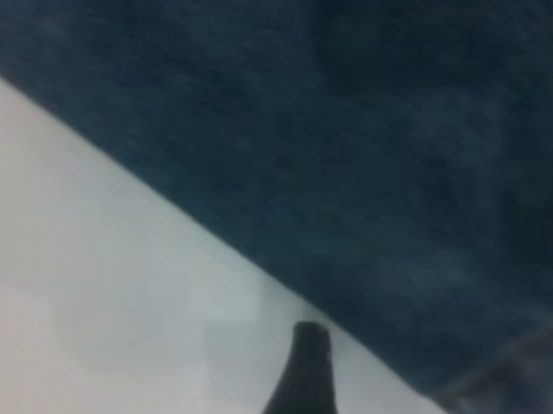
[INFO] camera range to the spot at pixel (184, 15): 0.099 metres
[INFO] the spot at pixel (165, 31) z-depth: 0.100 metres
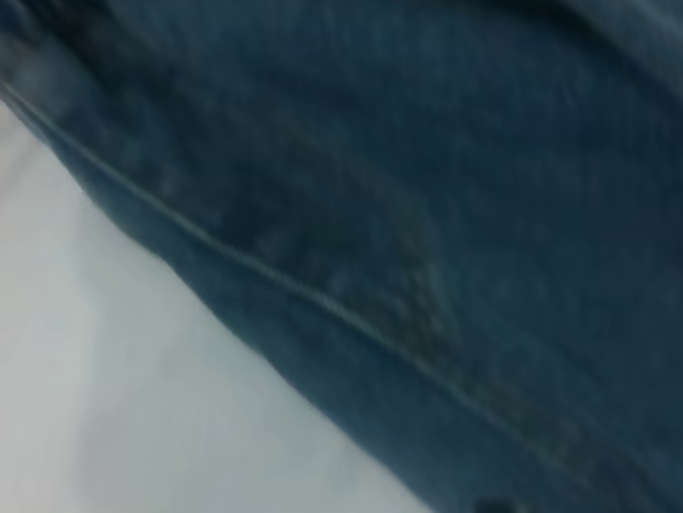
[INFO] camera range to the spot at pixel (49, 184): 0.326 metres
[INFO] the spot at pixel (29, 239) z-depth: 0.324 metres
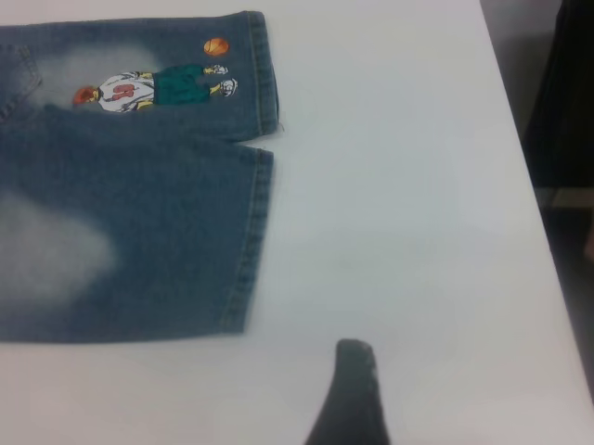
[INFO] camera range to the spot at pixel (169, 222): 0.497 metres
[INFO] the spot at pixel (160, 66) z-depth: 0.614 metres
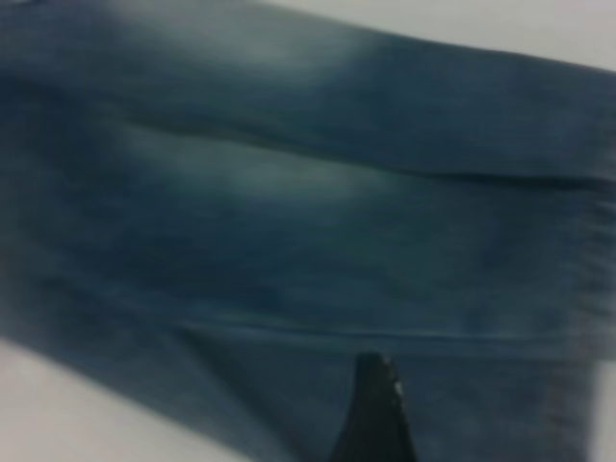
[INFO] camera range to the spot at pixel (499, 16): 0.306 metres
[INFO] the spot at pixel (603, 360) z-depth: 0.249 metres
